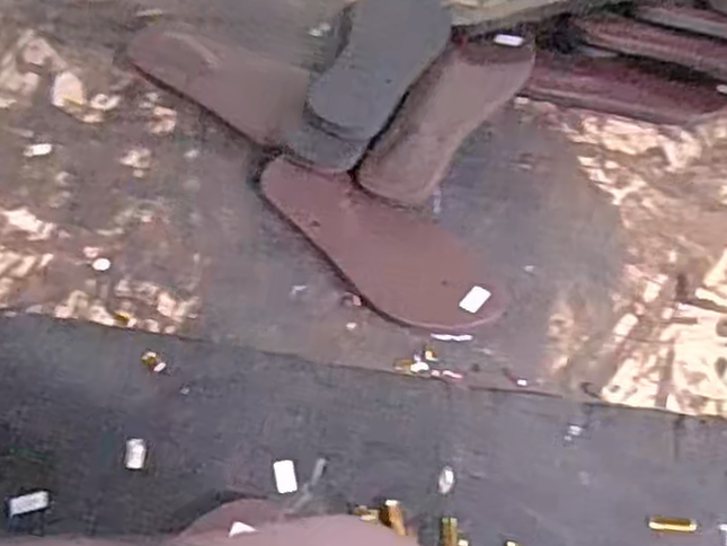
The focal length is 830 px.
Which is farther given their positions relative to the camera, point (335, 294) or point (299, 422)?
point (335, 294)

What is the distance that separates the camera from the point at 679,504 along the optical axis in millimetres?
608

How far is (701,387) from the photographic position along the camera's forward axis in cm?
67.1

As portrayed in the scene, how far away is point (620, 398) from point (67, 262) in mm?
485

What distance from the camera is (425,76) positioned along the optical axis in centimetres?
83.4

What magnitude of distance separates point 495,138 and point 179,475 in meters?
0.45

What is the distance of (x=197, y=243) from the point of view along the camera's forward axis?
735 mm

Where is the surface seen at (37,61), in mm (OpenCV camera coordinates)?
(-329, -211, 858)

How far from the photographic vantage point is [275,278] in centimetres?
71.5

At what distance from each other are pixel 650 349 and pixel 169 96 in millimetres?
515

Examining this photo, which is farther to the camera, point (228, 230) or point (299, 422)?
point (228, 230)

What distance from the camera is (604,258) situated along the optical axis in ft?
2.42

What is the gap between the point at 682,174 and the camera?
2.626 feet

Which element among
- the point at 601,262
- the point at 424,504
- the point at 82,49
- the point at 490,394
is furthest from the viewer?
the point at 82,49

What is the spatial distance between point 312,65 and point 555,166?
0.853 ft

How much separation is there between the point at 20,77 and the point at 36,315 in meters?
0.28

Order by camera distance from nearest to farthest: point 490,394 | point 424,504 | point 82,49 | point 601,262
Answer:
point 424,504 < point 490,394 < point 601,262 < point 82,49

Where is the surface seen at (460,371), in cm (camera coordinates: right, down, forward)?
(7.9, 8.1, 66.9)

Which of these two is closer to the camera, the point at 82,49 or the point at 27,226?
the point at 27,226

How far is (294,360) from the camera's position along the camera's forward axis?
2.201ft

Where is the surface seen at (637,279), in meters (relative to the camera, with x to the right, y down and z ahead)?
(0.240, 0.007, 0.726)

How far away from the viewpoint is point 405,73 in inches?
32.99

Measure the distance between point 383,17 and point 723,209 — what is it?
1.290ft
